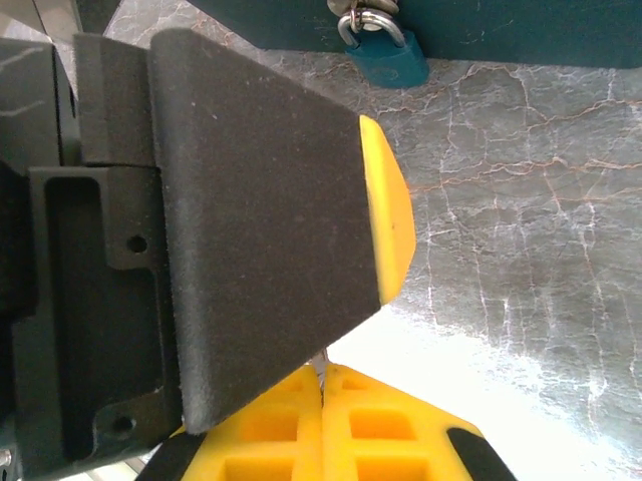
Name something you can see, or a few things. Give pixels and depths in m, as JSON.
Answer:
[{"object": "table", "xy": [522, 220], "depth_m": 0.135}]

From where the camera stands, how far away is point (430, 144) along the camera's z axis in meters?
0.15

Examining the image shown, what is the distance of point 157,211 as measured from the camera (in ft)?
0.19

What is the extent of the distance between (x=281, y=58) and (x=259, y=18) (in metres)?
0.03

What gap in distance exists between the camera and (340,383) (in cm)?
8.1

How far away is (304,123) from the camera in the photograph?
0.214ft

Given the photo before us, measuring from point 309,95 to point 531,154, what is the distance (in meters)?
0.10

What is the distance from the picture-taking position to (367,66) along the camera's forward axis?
14.2 cm

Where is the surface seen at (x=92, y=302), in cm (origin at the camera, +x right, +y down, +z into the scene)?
(-3.3, 0.9, 5.5)

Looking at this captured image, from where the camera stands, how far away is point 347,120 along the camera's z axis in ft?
0.23

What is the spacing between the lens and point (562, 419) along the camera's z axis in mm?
130

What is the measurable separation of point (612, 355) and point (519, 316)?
2.9 cm

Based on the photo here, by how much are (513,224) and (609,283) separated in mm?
34

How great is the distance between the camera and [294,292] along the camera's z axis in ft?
0.20

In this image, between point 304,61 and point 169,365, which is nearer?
point 169,365

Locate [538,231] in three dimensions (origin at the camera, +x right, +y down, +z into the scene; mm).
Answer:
(73, -2, 133)

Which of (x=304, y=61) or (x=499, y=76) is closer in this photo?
(x=499, y=76)
